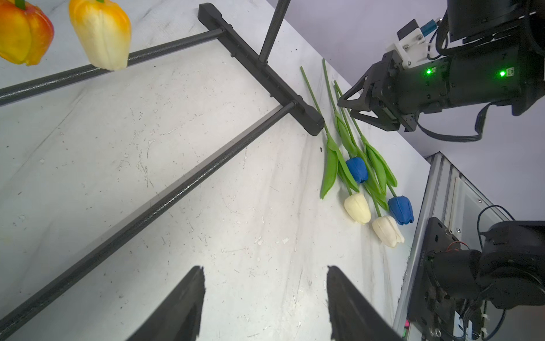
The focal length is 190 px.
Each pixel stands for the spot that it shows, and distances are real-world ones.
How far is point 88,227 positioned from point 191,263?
0.10 metres

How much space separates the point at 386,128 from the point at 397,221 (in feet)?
0.51

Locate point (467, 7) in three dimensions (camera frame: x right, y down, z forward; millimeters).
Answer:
(180, -141, 182)

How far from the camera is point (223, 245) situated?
23.2 centimetres

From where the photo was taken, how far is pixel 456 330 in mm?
305

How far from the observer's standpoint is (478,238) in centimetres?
42.9

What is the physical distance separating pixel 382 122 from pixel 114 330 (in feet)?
1.28

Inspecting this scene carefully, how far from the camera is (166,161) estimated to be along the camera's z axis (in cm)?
24.3

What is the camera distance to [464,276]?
281mm

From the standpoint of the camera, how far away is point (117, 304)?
17.7cm

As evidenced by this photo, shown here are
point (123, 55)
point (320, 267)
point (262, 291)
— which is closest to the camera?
point (123, 55)

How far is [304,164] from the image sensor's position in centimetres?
33.0

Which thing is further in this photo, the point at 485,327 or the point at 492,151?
the point at 492,151

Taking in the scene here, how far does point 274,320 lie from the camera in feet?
0.73

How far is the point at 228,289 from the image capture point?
8.51 inches

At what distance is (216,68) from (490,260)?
468 mm

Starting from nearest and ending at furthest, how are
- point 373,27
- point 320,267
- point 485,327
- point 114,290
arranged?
point 114,290 < point 320,267 < point 485,327 < point 373,27

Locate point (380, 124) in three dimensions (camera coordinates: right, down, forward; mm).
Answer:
(167, -67, 304)

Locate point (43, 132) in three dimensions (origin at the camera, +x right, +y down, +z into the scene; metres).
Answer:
(-0.249, -0.039, 0.205)

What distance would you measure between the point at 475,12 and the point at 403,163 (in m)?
0.31

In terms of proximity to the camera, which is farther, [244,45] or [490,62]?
[244,45]

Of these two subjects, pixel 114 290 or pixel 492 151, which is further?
pixel 492 151

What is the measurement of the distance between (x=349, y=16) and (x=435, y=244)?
50.0 cm
